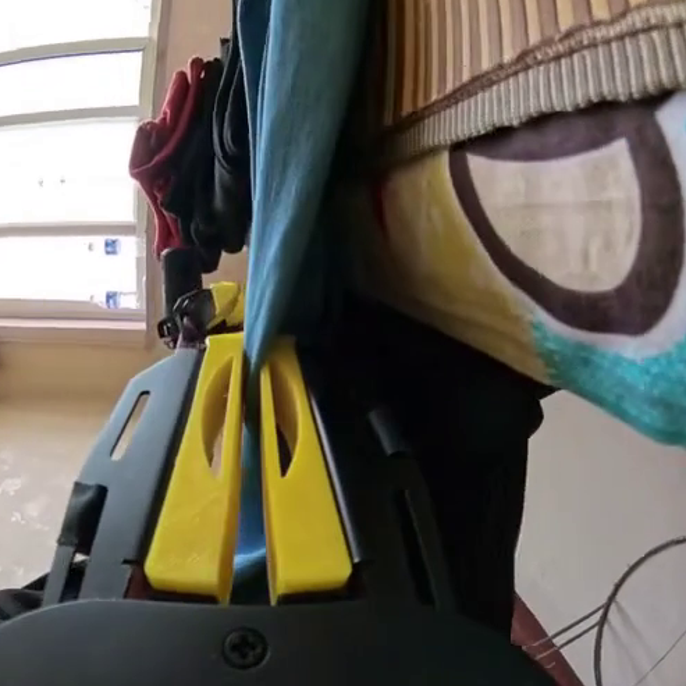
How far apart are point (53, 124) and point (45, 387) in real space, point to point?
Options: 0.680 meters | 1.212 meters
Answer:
1.212 meters
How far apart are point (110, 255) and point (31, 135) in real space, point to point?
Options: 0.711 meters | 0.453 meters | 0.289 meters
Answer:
0.711 meters
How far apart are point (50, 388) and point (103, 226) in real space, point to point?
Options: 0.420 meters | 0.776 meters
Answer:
0.776 meters
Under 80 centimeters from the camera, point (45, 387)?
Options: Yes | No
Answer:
No
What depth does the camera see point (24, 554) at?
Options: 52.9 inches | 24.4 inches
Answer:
24.4 inches
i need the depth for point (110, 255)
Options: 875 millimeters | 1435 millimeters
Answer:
1435 millimeters
